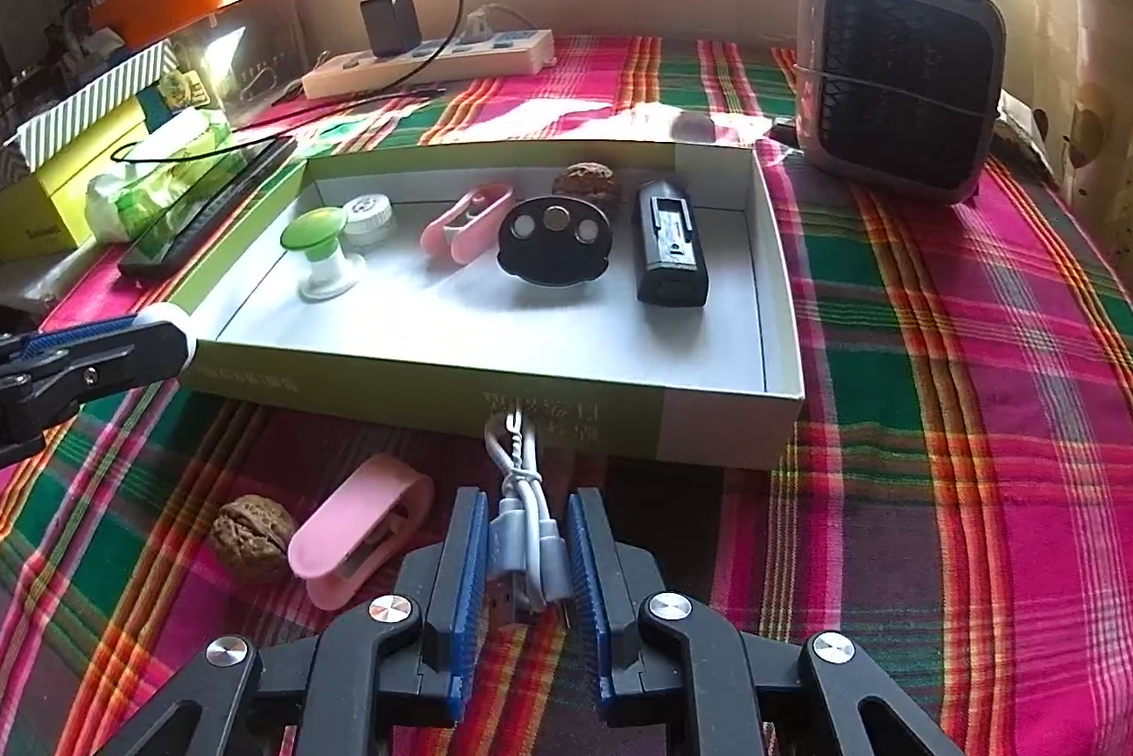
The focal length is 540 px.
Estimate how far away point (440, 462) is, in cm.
17.4
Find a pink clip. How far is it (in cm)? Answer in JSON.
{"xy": [467, 222], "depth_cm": 24.1}
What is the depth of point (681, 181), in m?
0.24
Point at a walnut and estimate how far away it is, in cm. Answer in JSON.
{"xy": [589, 180], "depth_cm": 22.7}
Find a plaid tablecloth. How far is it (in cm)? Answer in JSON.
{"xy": [964, 448], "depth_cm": 14.2}
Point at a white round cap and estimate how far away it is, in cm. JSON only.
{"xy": [369, 217], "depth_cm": 24.8}
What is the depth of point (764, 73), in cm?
38.6
